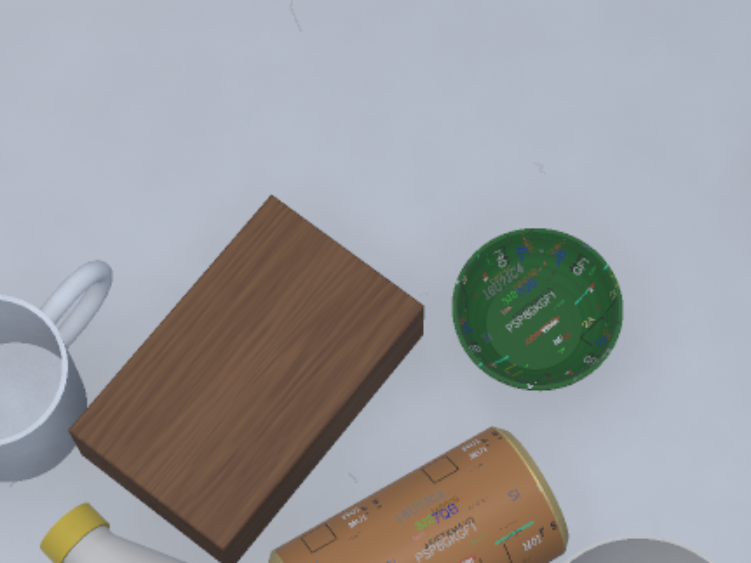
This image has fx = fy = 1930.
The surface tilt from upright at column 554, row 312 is 90°.
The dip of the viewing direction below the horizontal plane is 69°.
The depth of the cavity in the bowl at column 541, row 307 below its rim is 2.2cm.
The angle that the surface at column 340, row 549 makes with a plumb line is 68°.
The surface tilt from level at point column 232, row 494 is 0°.
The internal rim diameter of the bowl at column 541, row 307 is 7.7cm.
